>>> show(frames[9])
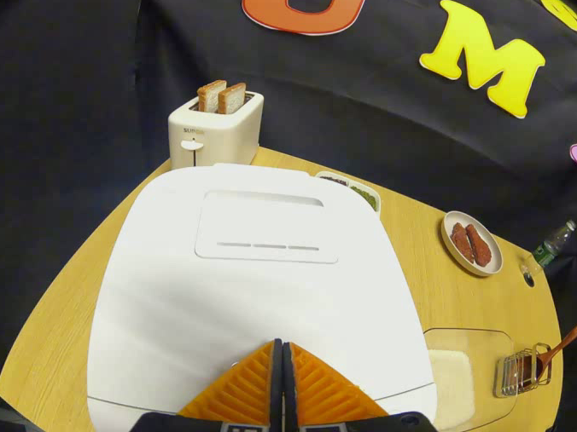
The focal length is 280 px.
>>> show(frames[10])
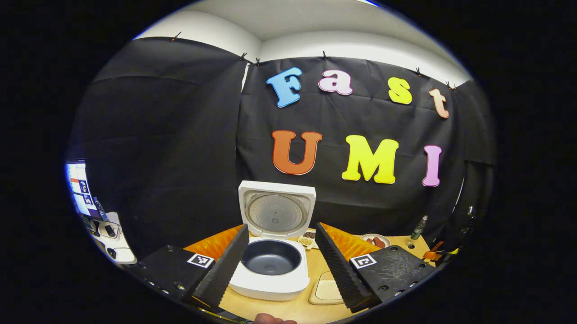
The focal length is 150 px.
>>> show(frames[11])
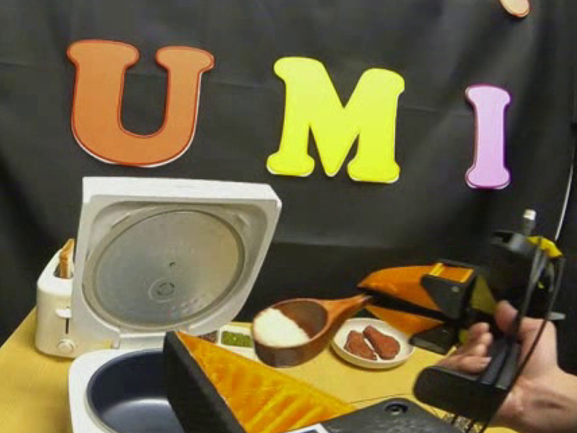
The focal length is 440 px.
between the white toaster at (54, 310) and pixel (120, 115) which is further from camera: pixel (120, 115)
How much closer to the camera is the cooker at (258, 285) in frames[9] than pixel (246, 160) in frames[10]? 0.776 meters
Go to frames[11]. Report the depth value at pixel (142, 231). 0.434 meters
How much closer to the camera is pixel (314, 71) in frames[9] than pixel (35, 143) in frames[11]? 0.226 meters
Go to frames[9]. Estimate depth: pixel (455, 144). 0.601 meters
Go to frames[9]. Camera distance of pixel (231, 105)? 0.430 meters
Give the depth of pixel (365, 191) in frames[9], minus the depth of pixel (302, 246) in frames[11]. -0.434 meters
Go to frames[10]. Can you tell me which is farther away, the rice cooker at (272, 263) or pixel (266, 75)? pixel (266, 75)
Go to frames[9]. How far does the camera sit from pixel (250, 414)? 0.075 meters
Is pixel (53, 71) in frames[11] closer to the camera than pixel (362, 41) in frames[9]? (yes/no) no
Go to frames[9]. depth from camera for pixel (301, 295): 0.175 meters
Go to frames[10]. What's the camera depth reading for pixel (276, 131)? 0.918 meters
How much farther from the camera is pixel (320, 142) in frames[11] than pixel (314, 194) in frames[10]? 0.597 meters
